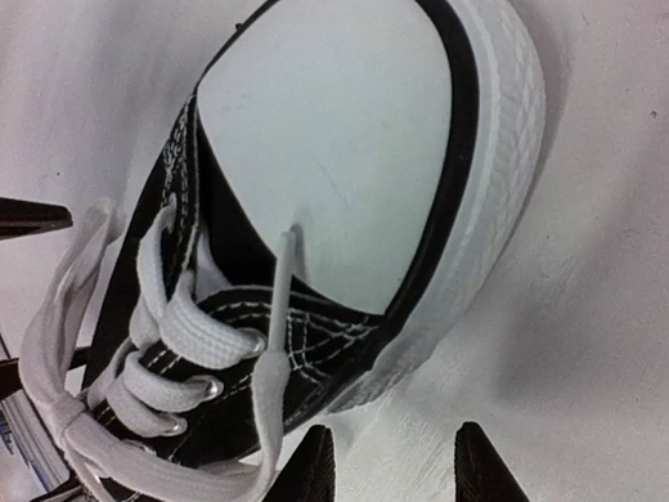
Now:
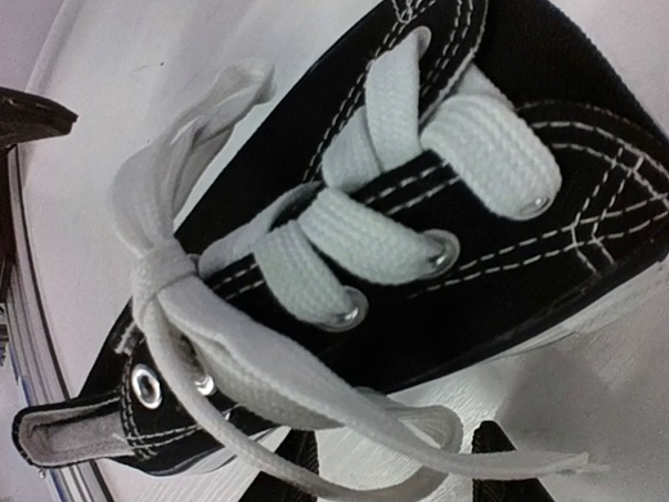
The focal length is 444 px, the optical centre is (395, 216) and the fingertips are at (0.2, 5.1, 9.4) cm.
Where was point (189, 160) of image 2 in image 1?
[68, 312]
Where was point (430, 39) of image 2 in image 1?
[176, 207]
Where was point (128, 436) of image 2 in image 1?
out of view
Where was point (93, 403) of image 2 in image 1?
[74, 487]
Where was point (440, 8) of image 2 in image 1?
[179, 178]
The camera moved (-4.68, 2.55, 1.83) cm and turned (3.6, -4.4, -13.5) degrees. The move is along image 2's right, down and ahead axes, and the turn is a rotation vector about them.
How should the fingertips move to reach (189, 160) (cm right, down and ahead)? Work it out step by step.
Match in image 1: (68, 312)
Lens distortion: too large to triangulate
Depth ≈ 8.7 cm
Right of the camera ≈ -4.4 cm
Down from the camera ≈ -1.2 cm
Offset = (right, down, depth) - fingertips = (-4.4, -1.2, 8.7) - (0.2, 5.1, 9.4) = (-4.6, -6.3, -0.7) cm
Between the fingers? no
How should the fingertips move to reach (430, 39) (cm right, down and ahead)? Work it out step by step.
Match in image 1: (176, 207)
Lens distortion: too large to triangulate
Depth ≈ 7.4 cm
Right of the camera = (x - centre x) · depth / focal length = (430 - 395) · 7.4 / 444 = 0.6 cm
Down from the camera = (y - centre y) · depth / focal length = (39 - 216) · 7.4 / 444 = -2.9 cm
Offset = (right, down, depth) - fingertips = (0.6, -2.9, 7.4) - (0.2, 5.1, 9.4) = (0.4, -8.0, -2.0) cm
Between the fingers? no
